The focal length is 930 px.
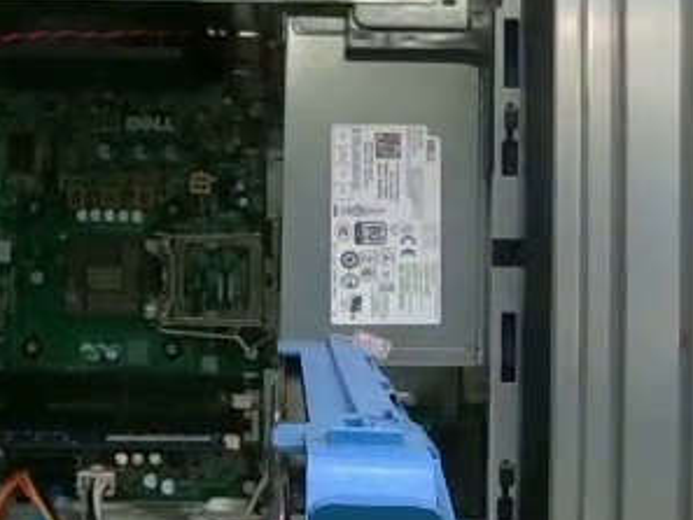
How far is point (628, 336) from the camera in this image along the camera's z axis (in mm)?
536

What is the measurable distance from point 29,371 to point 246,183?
0.15 metres

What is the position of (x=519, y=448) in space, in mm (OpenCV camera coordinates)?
(65, 71, 357)

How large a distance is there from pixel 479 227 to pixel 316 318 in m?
0.07

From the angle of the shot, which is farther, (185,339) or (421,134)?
(185,339)

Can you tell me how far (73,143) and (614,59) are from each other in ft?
1.01

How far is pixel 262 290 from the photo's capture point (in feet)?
1.57

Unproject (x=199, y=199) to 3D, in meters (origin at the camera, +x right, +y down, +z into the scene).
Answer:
(-0.079, -0.033, 0.493)

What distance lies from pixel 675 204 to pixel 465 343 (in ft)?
0.76

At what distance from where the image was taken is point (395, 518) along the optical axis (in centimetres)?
12.4

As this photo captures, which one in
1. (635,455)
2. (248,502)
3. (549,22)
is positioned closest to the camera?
(549,22)

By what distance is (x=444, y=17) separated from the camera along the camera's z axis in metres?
0.35

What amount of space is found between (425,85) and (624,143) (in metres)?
0.21

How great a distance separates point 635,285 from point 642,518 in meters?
0.13

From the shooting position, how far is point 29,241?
0.49m

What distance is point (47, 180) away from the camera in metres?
0.49

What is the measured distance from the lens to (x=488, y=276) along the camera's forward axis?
361mm

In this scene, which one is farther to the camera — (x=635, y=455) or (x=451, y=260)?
(x=635, y=455)

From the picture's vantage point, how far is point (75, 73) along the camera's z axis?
39.2 centimetres

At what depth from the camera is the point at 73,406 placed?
0.49 meters

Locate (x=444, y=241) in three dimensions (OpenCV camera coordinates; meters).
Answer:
(0.038, -0.008, 0.363)

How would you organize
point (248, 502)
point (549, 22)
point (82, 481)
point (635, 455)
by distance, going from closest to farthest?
point (549, 22), point (82, 481), point (248, 502), point (635, 455)

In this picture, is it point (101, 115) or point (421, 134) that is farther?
point (101, 115)
